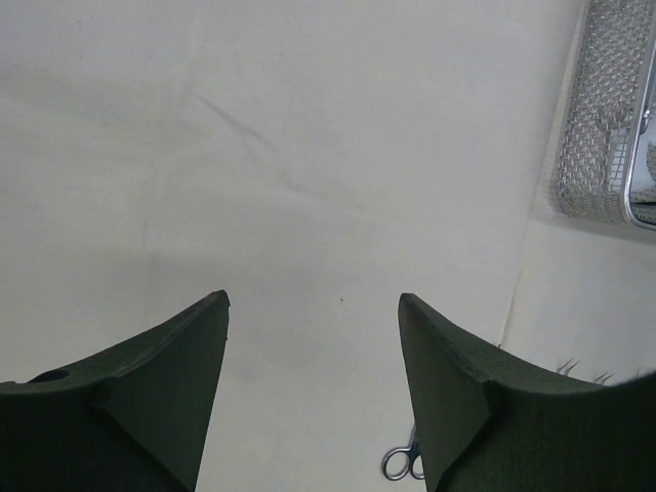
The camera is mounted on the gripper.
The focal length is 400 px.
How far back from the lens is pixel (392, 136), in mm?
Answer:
Approximately 287 mm.
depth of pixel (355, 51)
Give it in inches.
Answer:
Around 10.6 in.
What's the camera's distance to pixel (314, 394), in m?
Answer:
Somewhere near 0.296 m.
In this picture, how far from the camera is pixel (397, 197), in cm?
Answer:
Somewhere near 29.6 cm.
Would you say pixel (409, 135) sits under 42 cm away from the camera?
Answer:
yep
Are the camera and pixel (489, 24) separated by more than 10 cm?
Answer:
yep
